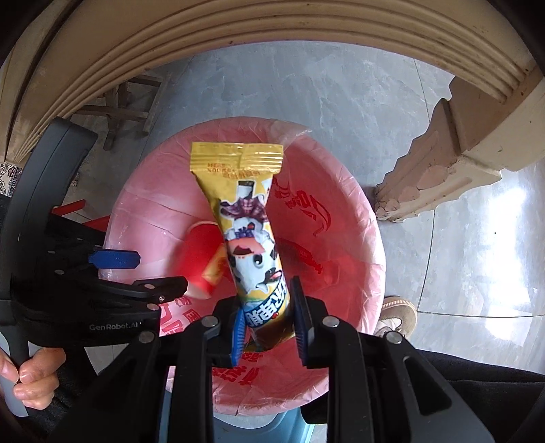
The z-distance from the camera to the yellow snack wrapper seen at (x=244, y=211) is 7.6 cm.
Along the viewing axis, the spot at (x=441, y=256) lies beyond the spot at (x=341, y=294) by 16.4 cm.
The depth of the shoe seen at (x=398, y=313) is 28.9 cm.
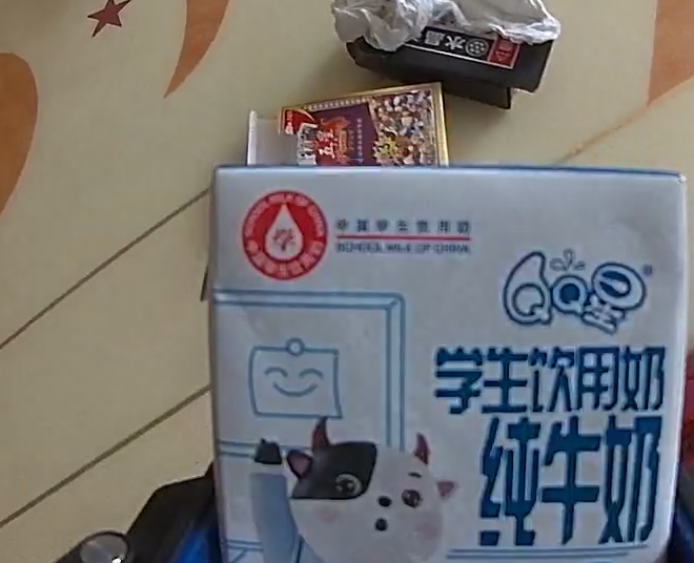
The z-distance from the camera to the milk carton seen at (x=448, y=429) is 7.9 cm.
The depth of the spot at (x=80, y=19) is 44.2 cm.
